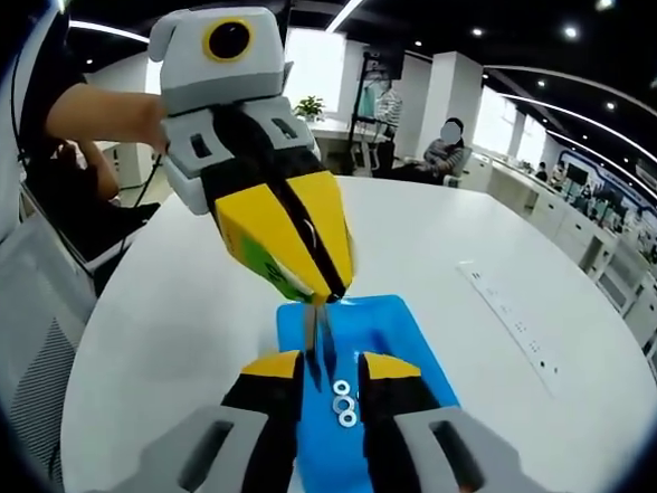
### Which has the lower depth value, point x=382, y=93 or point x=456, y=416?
point x=456, y=416

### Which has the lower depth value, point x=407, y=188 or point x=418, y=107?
point x=407, y=188

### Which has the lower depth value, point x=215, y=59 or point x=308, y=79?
point x=215, y=59

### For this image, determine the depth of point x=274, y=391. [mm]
72 mm

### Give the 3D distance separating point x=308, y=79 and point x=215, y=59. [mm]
4319 mm

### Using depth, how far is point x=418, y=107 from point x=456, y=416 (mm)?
4906 mm

